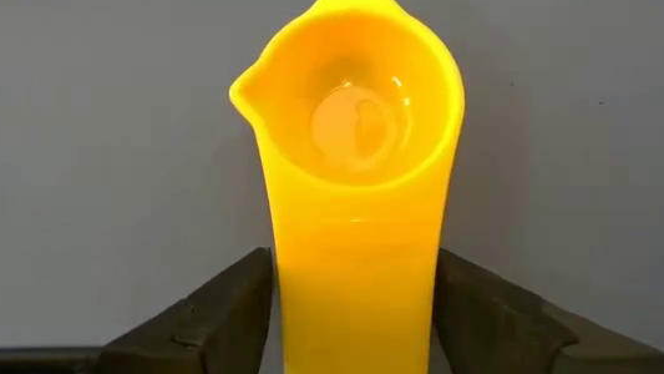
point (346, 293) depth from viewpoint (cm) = 9
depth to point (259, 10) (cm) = 14
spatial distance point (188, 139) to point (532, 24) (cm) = 12
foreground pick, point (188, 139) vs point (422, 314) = point (422, 314)
